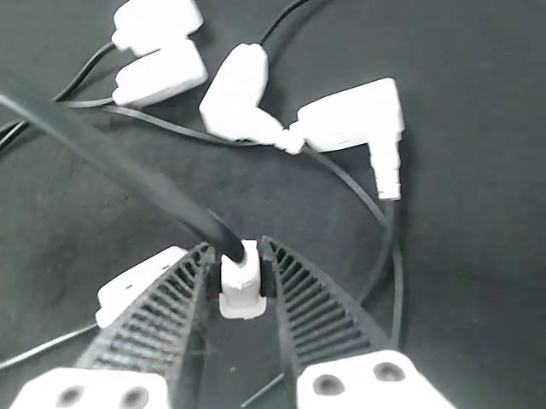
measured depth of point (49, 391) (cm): 7.1
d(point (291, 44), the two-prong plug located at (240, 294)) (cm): 18.4
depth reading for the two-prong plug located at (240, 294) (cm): 12.1
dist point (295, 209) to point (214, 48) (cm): 12.6
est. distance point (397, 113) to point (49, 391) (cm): 17.9
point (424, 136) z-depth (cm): 21.5
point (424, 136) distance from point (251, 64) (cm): 10.4
